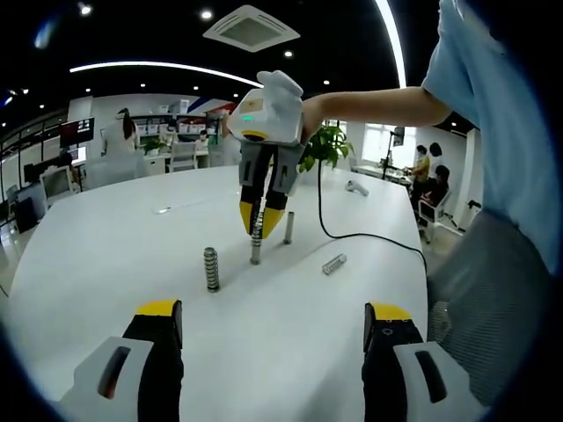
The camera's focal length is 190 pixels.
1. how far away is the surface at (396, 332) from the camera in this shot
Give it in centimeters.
6.6 centimetres.
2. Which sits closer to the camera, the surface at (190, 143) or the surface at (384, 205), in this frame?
The surface at (384, 205).
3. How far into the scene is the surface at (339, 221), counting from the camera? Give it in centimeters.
46.2 centimetres.
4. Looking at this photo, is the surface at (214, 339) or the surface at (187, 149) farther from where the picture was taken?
The surface at (187, 149).
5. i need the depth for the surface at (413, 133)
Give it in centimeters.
363.0 centimetres.
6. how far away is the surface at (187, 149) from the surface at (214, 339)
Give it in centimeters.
313.8 centimetres.
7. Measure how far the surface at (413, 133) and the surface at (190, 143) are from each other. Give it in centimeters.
538.1 centimetres.
